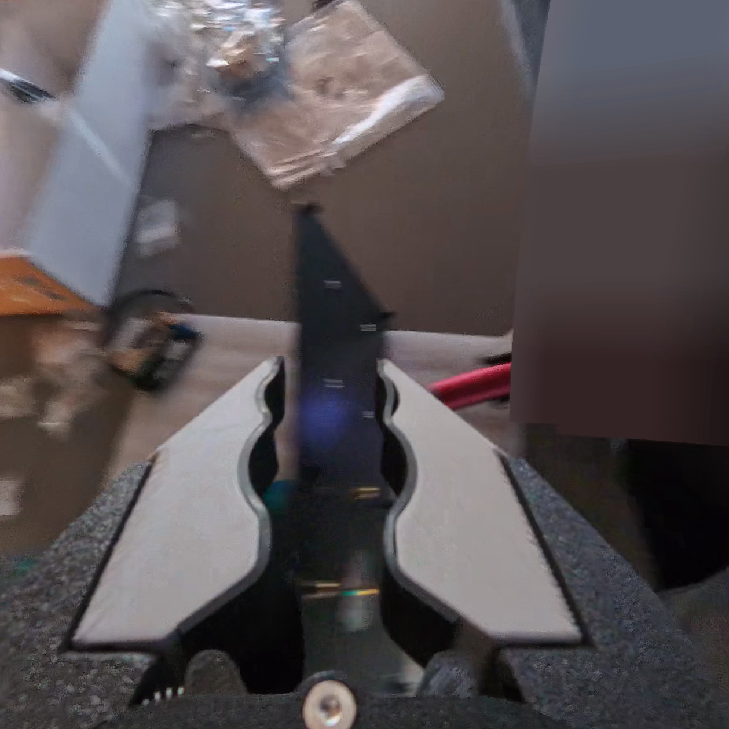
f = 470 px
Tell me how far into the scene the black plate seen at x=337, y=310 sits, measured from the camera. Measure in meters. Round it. 0.28m
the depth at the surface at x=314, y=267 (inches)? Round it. 10in
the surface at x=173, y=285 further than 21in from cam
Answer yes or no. no
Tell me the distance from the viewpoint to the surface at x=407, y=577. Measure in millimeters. 69mm
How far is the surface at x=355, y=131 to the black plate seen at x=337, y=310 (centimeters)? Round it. 24cm
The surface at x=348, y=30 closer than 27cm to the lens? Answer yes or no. no
